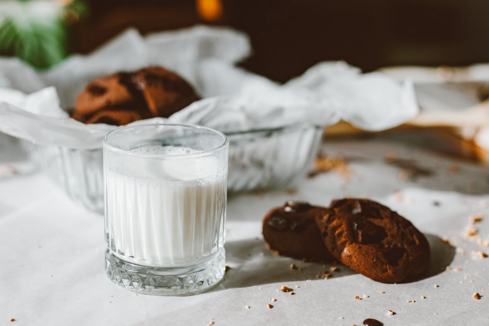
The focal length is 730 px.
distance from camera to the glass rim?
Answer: Approx. 42.6 centimeters.
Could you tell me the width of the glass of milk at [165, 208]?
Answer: Approx. 7.4 centimeters.
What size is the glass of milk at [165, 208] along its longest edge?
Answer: Approx. 10.4 centimeters.
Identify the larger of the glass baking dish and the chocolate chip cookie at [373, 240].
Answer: The glass baking dish.
